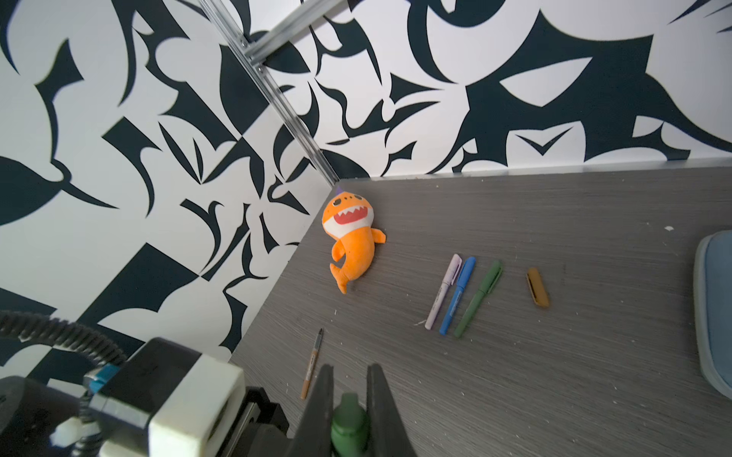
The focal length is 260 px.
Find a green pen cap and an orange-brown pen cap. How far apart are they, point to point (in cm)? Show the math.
Green pen cap: at (494, 273), depth ≈ 41.9 cm
Orange-brown pen cap: at (537, 289), depth ≈ 37.3 cm
Offset across the image ≈ 4.0 cm
Depth offset = 41.9 − 37.3 = 4.6 cm
Straight-line distance = √(offset across the image² + depth offset²) = √(4.0² + 4.6²) = 6.1 cm
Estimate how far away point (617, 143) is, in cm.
42.9
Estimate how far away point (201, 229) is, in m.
0.632
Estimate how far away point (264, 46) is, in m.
0.600
